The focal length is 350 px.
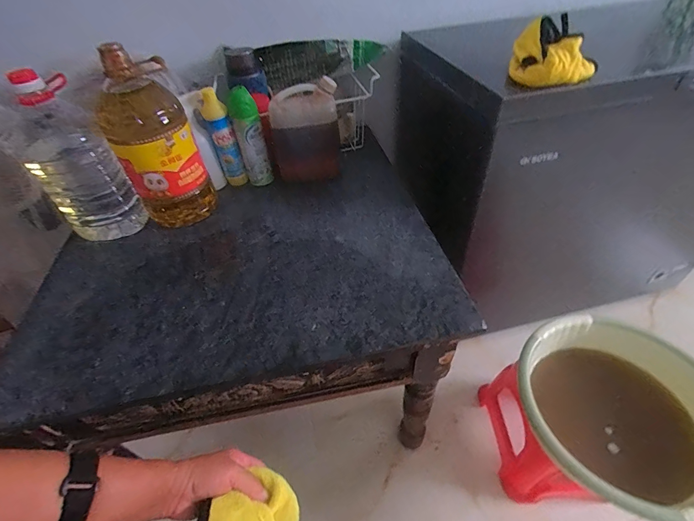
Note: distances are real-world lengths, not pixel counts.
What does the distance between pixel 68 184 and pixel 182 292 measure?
337mm

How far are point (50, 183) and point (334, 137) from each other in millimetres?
636

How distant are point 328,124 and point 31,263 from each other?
950mm

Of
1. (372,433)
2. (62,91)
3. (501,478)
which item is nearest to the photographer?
(62,91)

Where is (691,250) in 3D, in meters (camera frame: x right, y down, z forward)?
(1.136, -0.034, 1.150)

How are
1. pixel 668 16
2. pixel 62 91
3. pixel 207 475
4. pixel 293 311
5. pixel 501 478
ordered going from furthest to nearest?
pixel 668 16
pixel 501 478
pixel 62 91
pixel 293 311
pixel 207 475

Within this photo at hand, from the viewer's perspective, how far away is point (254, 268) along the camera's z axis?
0.70 m

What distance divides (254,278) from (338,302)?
7.10 inches

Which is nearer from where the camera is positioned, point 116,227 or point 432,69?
point 116,227

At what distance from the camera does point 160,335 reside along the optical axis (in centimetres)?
61.0

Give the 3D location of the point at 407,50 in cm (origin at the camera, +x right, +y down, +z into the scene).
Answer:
(17.9, -61.5, 102.0)

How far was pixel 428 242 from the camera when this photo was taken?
719mm

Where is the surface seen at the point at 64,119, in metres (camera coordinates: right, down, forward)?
(-0.645, -0.322, 0.796)

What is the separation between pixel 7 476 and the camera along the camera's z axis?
0.944 feet

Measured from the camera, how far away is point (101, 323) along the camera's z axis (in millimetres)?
651

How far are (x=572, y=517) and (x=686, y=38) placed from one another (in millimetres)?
1632

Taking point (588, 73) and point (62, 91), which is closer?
point (588, 73)

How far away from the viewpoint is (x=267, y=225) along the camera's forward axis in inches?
31.92

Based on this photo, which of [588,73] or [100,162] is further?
[100,162]

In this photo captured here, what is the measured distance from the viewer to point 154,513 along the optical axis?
351 millimetres

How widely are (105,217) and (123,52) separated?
343mm

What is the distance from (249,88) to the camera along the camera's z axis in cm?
102.3

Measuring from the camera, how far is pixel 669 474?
629mm
